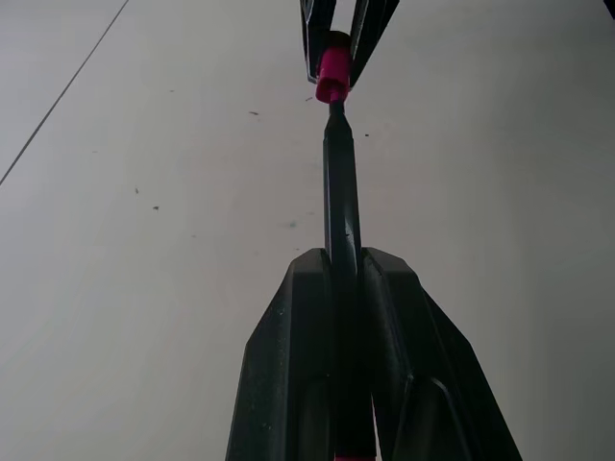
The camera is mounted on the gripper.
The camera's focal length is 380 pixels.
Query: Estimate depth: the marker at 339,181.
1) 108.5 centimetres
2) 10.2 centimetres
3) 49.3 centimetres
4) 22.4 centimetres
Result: 2)
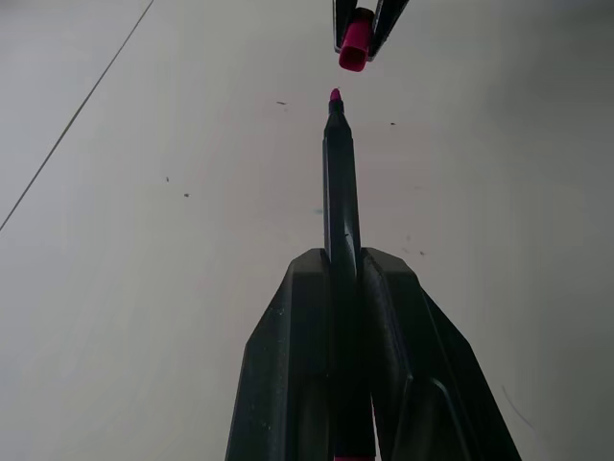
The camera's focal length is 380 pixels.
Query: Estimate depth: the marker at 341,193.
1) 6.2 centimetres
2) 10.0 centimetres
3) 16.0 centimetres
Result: 2)
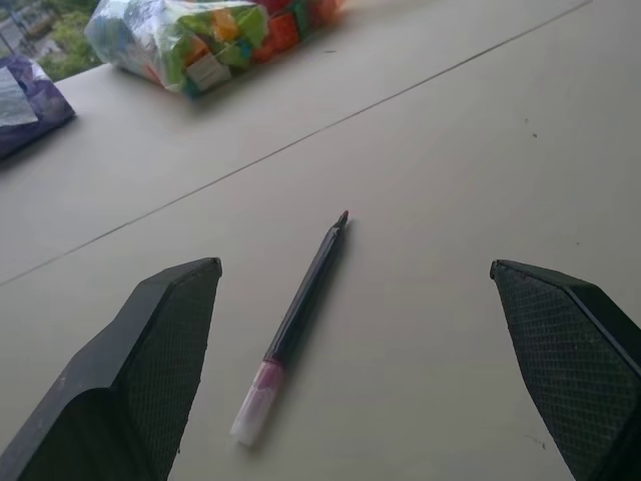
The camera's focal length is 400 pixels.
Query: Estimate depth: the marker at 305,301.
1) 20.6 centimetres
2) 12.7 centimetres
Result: 1)
